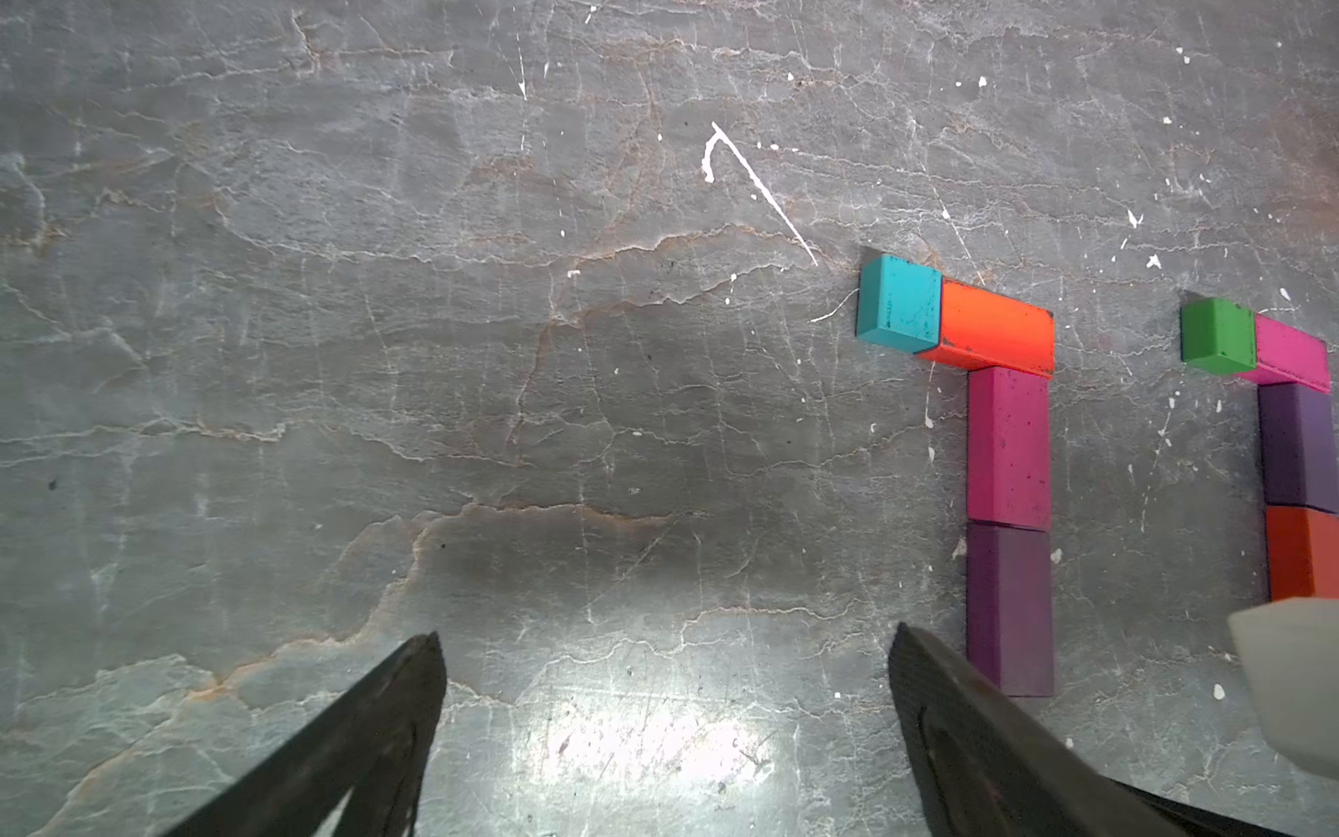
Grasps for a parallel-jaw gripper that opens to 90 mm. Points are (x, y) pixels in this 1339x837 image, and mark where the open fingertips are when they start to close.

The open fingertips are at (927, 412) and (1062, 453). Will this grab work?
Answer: Yes

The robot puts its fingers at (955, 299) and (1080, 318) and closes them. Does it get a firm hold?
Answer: No

